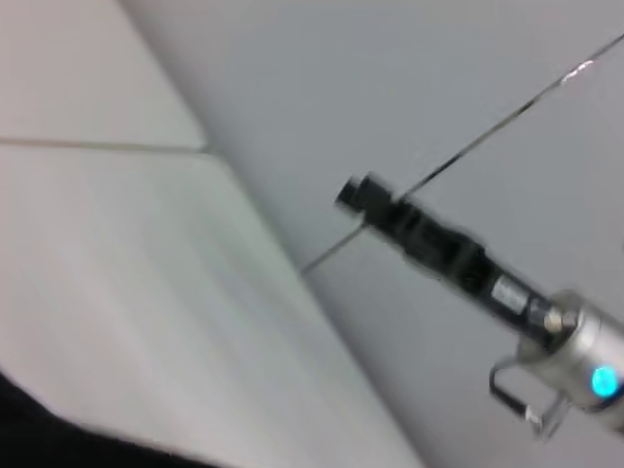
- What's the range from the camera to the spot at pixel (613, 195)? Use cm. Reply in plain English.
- Measured from the camera, the spot at pixel (613, 195) is 64.4 cm away.
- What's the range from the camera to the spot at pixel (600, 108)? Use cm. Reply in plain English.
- Measured from the camera, the spot at pixel (600, 108) is 63.8 cm away.
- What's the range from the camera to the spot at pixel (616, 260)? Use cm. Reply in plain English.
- Measured from the camera, the spot at pixel (616, 260) is 65.1 cm away.
